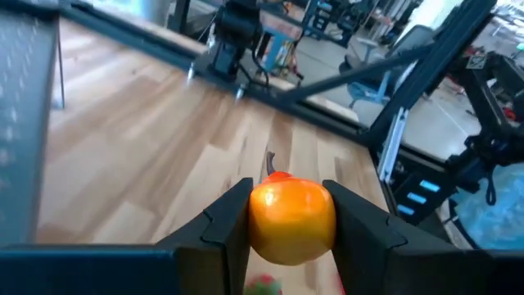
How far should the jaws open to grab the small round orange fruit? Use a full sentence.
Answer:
In reality, the small round orange fruit is 0.030 metres wide.
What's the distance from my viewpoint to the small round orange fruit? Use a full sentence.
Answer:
Seen from the camera, the small round orange fruit lies at a depth of 0.082 metres.
